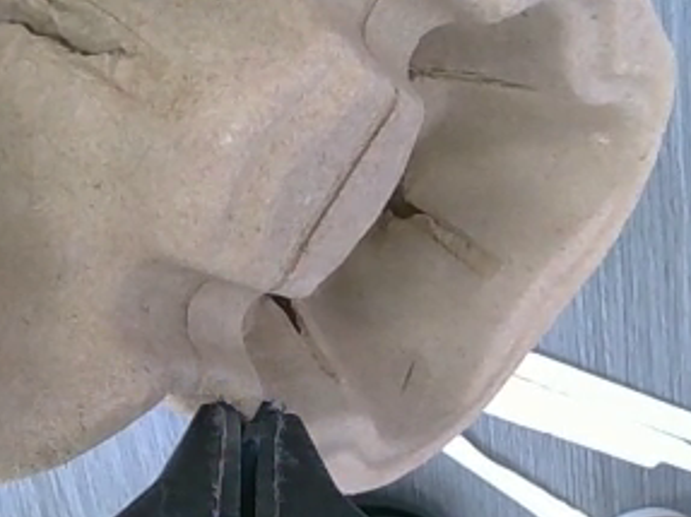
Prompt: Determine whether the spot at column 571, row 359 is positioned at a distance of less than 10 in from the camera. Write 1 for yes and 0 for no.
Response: 0

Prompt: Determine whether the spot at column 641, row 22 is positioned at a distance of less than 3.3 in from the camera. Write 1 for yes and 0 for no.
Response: 0

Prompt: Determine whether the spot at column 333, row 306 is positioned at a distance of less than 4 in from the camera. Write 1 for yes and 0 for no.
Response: 0

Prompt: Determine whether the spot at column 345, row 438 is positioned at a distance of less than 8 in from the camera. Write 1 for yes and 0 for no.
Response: 1

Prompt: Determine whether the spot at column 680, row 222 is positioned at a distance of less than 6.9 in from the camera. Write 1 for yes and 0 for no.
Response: 0

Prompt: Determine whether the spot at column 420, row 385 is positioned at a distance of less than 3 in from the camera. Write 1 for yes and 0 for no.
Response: 0

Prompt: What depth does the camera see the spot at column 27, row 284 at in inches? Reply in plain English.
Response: Roughly 4.6 in.

